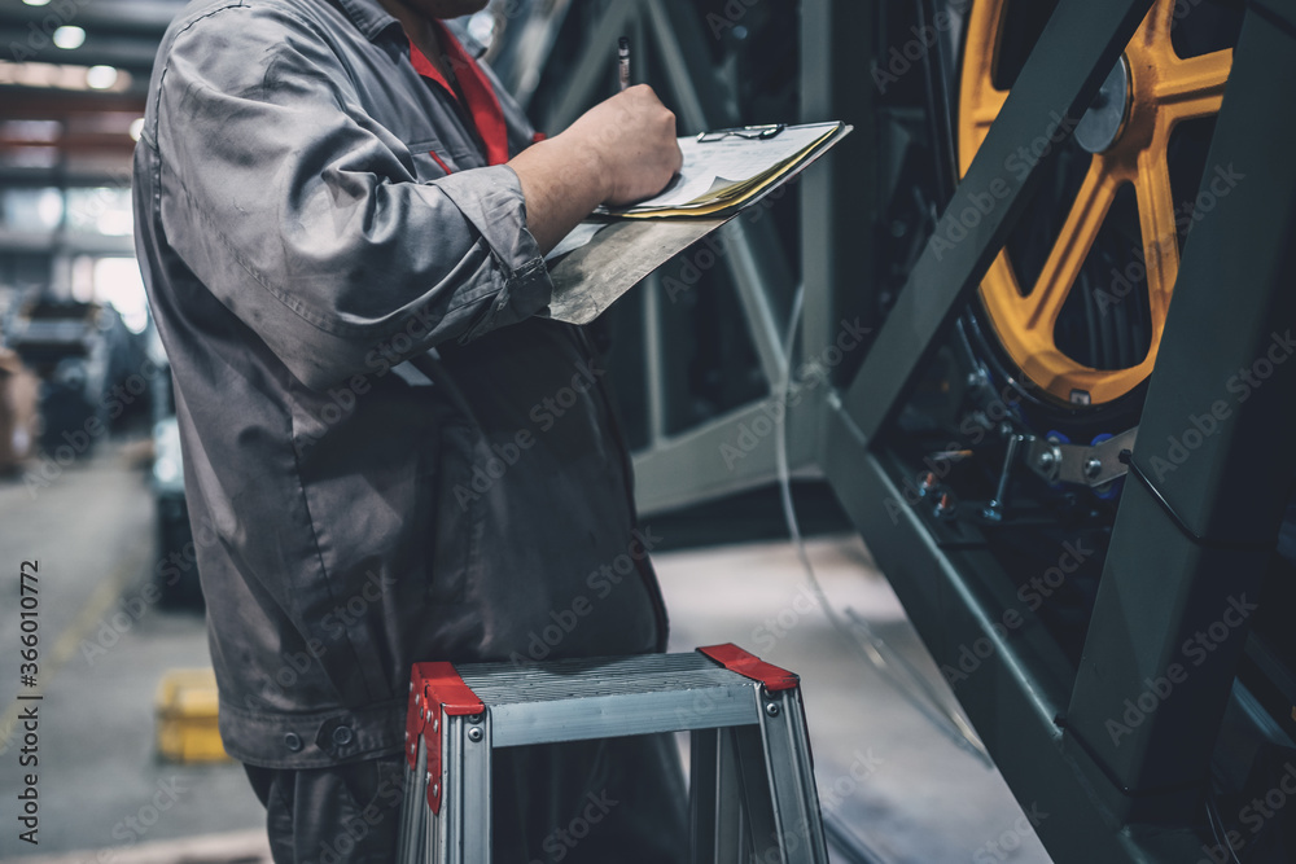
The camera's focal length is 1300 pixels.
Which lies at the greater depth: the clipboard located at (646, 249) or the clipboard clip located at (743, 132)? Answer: the clipboard clip
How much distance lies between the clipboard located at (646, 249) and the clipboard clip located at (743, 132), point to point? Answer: 0.224 metres
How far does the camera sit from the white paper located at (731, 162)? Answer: 1.059 metres
